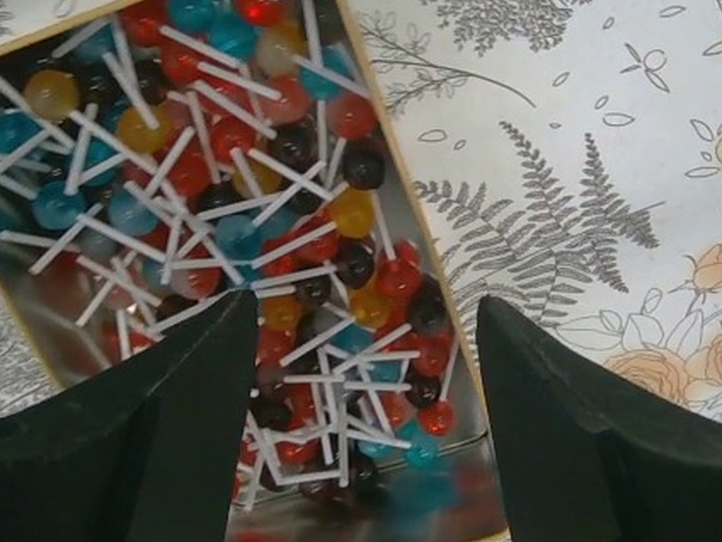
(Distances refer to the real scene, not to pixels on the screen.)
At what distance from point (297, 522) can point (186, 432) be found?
0.186m

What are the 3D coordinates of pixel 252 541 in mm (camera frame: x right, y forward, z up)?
(-41, 263, -103)

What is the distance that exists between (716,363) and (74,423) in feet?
0.786

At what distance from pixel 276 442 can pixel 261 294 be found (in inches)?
2.27

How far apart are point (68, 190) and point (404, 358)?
0.119 meters

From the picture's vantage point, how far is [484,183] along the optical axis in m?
0.219

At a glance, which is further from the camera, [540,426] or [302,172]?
[302,172]

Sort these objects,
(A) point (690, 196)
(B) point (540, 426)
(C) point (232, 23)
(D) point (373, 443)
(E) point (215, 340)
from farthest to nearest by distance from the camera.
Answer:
(D) point (373, 443), (A) point (690, 196), (C) point (232, 23), (E) point (215, 340), (B) point (540, 426)

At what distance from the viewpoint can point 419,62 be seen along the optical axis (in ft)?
0.664

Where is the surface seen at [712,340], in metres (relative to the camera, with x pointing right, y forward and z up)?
(0.130, 0.245, -0.025)

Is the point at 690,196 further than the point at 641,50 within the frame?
Yes

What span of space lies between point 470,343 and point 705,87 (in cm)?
11.6

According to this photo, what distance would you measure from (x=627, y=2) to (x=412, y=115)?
0.073 m

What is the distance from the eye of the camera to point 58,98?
0.605ft

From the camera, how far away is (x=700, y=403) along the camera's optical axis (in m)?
0.258

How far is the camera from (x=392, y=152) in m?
0.203

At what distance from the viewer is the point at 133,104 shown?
0.190 meters

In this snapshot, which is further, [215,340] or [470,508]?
[470,508]

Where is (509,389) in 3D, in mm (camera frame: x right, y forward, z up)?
(25, 112, -20)

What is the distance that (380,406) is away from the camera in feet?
0.787

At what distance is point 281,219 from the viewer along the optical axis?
20.7 cm

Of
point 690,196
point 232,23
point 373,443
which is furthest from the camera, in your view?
point 373,443

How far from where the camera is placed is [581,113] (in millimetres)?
209
